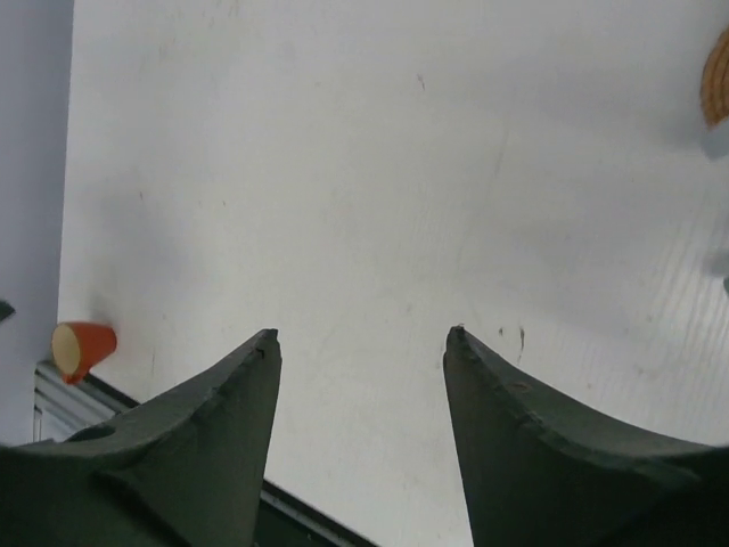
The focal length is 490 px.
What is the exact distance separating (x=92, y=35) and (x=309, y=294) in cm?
43.0

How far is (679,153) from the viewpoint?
1.010 feet

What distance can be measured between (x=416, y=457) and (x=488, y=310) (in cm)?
14.7

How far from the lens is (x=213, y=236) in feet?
1.71

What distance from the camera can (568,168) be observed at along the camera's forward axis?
34.1cm

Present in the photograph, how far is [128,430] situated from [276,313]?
0.42m

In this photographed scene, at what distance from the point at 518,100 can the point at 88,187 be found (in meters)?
0.54

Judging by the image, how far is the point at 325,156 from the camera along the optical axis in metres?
0.44

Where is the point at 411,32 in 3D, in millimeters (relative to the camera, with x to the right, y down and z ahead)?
(37, -191, 389)

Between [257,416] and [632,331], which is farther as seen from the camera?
[632,331]

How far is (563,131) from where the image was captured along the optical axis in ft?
1.12

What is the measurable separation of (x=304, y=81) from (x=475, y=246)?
0.709ft

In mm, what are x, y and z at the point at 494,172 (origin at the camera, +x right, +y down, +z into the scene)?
(98, -75, 367)

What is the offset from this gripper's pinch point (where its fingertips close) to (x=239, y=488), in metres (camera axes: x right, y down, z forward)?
(-0.025, 0.025, -0.050)

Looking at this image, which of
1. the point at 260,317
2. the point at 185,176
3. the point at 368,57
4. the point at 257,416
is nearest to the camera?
the point at 257,416

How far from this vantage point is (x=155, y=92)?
0.54m

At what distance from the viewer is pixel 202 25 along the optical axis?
0.50 metres

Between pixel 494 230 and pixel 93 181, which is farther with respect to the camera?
pixel 93 181

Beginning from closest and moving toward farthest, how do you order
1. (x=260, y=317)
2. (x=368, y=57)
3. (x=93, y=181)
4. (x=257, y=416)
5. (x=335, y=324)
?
1. (x=257, y=416)
2. (x=368, y=57)
3. (x=335, y=324)
4. (x=260, y=317)
5. (x=93, y=181)

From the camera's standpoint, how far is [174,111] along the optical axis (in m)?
0.53

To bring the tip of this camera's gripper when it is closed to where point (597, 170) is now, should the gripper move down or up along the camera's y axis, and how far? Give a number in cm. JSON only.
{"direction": "up", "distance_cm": 8.9}

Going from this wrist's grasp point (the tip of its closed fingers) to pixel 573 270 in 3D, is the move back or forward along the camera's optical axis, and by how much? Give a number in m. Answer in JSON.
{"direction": "forward", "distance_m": 0.197}

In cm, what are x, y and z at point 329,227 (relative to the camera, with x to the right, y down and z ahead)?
(-3.1, -4.2, 44.6)

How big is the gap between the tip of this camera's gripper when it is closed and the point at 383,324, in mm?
280

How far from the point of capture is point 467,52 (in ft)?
1.21

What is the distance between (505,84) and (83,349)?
0.54 meters

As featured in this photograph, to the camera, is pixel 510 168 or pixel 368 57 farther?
pixel 368 57
